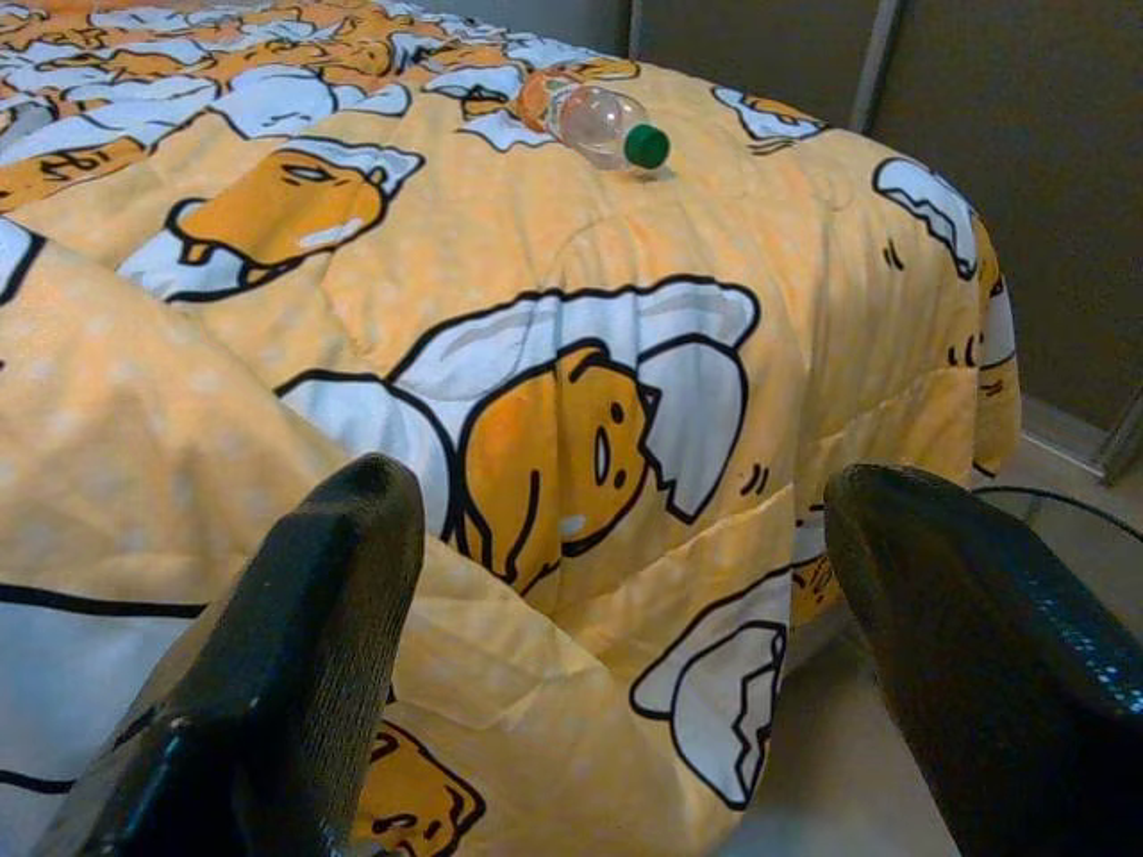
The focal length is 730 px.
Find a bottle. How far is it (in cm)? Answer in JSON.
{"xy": [599, 122], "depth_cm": 55.3}
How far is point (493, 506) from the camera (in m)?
0.368
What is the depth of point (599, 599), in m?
0.447
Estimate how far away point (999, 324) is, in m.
0.718
